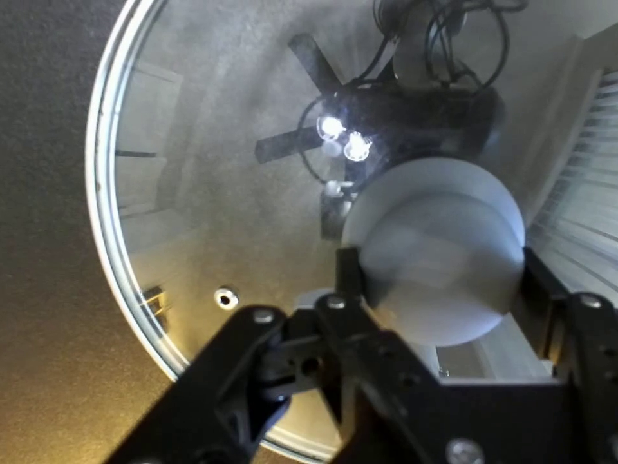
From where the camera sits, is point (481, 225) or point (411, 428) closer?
point (411, 428)

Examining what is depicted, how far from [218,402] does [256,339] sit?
0.021 metres

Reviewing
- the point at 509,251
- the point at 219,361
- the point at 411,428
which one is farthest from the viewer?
the point at 509,251

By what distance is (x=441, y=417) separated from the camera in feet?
0.244

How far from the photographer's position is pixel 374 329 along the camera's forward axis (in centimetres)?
10.9

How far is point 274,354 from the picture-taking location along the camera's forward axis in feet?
0.364

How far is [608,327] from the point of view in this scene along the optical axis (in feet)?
0.342

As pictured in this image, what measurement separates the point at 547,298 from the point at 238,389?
8.9 cm

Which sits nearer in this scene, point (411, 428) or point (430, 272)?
point (411, 428)

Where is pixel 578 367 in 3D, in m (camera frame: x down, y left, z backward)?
(0.027, -0.054, -0.090)

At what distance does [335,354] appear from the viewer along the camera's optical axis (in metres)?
0.105

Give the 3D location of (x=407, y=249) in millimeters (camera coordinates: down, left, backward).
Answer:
(5, -30, -144)

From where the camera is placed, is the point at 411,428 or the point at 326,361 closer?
the point at 411,428

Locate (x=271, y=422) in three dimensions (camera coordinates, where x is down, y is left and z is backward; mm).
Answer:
(46, 9, -116)

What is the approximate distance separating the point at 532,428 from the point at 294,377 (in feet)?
0.185

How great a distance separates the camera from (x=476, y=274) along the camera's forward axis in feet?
0.462

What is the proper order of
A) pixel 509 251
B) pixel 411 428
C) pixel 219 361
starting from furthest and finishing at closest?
pixel 509 251 > pixel 219 361 > pixel 411 428

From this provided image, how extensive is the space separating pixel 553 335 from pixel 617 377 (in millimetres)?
45

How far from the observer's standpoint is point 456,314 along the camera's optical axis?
0.473 ft

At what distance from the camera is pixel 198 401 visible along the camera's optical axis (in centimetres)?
9.0

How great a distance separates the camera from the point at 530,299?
142 millimetres

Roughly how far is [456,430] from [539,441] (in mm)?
19
